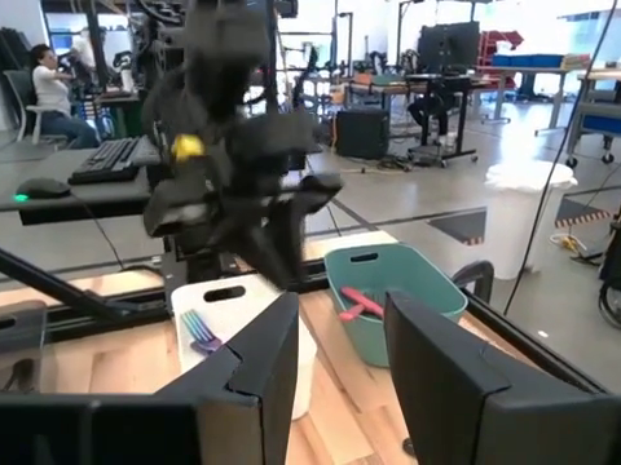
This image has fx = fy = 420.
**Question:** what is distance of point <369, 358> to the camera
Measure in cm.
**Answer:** 52 centimetres

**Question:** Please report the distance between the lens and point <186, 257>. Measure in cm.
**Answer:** 61 centimetres

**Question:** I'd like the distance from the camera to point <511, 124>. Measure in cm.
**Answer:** 573 centimetres

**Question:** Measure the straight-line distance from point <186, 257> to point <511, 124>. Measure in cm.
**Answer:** 609 centimetres

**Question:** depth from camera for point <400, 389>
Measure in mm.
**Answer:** 93 millimetres

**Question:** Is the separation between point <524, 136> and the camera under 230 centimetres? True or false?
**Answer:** false

